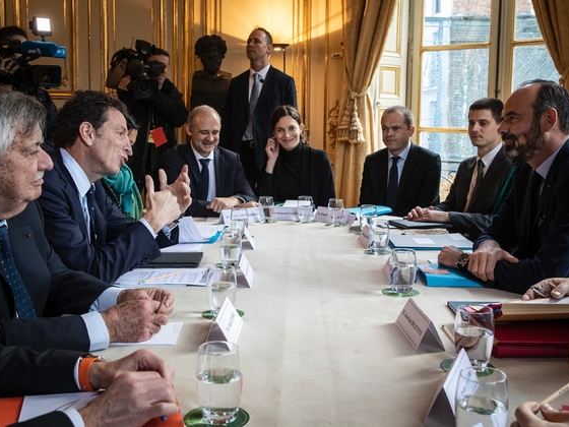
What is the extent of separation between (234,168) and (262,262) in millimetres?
1993

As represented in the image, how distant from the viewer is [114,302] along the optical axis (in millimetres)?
1737

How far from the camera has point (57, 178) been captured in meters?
2.25

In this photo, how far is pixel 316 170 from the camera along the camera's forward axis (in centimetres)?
439

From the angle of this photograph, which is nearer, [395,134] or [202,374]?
[202,374]

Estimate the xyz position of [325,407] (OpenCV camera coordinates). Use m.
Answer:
(0.07, 0.34, 1.10)

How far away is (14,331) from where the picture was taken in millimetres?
1378

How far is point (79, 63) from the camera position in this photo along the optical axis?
623cm

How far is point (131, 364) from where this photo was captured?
1.16 metres

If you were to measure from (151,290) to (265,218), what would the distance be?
172 cm

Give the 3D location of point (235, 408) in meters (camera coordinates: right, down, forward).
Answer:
(-0.08, 0.32, 1.04)

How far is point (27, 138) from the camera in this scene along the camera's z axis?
156 cm

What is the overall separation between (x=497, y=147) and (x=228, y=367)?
309 cm

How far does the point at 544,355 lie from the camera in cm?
133

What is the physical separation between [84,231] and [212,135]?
1846 millimetres

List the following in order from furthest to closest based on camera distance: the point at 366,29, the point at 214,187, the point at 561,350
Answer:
the point at 366,29 > the point at 214,187 > the point at 561,350

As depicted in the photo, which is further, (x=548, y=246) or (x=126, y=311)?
(x=548, y=246)

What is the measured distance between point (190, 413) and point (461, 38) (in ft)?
17.1

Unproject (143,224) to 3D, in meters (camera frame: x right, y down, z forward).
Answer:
(-0.51, 0.04, 2.27)

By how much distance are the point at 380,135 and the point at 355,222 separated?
110 inches

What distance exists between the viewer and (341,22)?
604 centimetres

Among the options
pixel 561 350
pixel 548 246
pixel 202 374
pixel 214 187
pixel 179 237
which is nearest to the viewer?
pixel 202 374

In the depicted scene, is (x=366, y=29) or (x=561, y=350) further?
(x=366, y=29)
